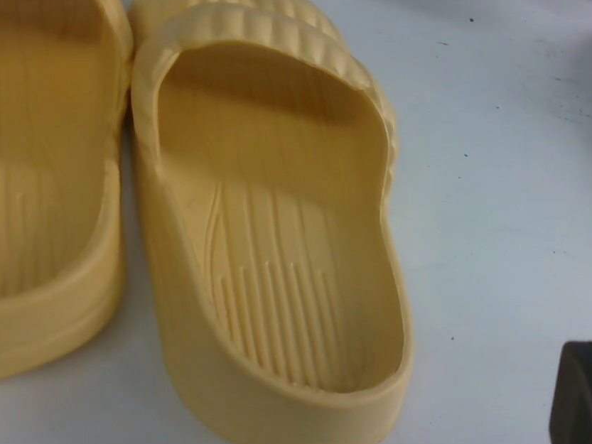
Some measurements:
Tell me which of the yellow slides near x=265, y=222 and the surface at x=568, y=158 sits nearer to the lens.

It looks like the yellow slides near x=265, y=222 is nearer.

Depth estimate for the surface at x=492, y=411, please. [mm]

226 millimeters from the camera.

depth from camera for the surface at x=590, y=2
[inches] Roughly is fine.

20 inches, roughly.

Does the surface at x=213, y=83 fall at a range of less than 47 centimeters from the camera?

Yes

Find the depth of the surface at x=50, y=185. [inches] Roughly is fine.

It's about 9 inches away.

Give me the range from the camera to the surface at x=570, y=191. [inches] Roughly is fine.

Estimated at 13 inches.

